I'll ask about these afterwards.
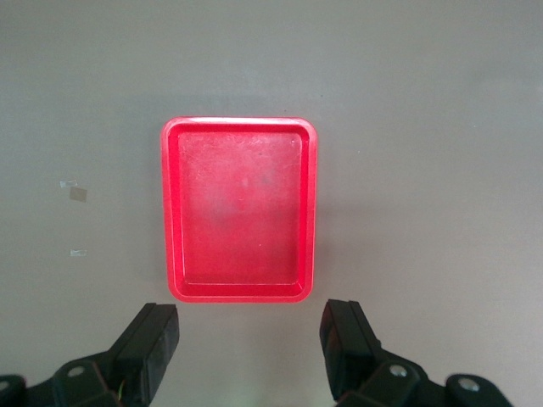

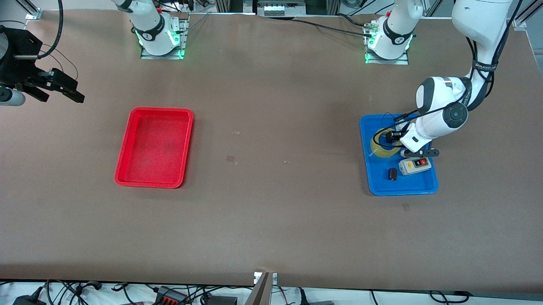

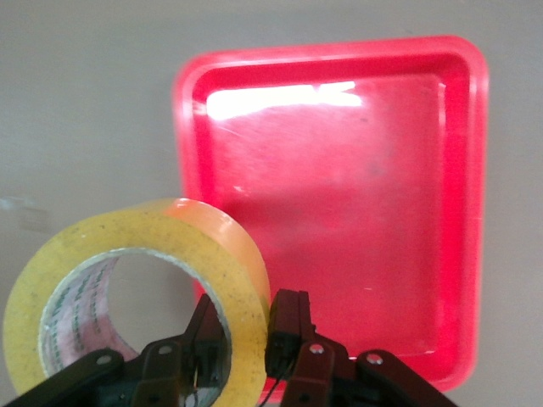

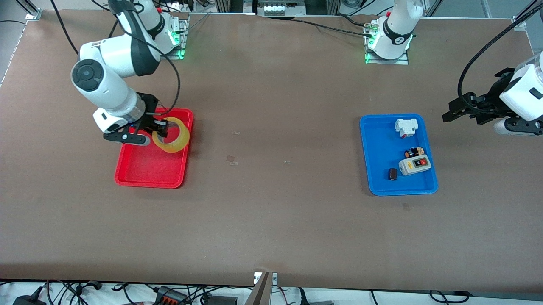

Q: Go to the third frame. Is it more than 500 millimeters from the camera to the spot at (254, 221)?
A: No
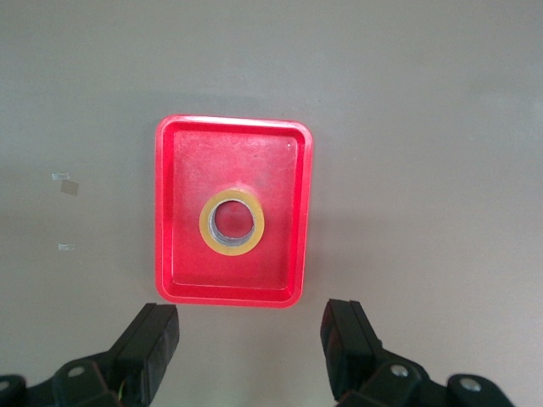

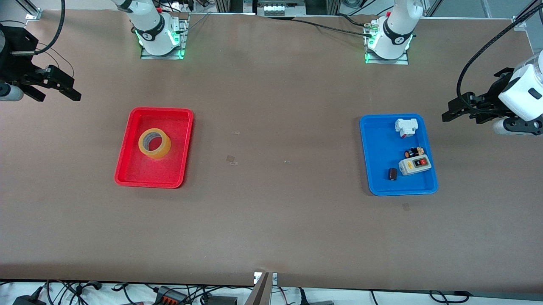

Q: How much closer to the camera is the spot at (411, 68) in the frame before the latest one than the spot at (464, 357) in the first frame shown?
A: 105 millimeters
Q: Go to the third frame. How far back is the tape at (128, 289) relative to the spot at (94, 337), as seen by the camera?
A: 181 millimeters
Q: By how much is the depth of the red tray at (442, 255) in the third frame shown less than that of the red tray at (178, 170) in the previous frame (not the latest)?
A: 262 millimeters
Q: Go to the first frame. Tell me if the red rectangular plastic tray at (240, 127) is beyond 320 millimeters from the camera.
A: Yes
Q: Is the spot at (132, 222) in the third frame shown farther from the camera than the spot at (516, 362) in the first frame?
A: No
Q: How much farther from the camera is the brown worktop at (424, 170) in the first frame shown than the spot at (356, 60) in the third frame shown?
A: 318 millimeters
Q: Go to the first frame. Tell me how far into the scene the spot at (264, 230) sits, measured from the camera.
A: 609 millimeters
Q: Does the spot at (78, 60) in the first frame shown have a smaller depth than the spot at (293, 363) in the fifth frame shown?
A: Yes
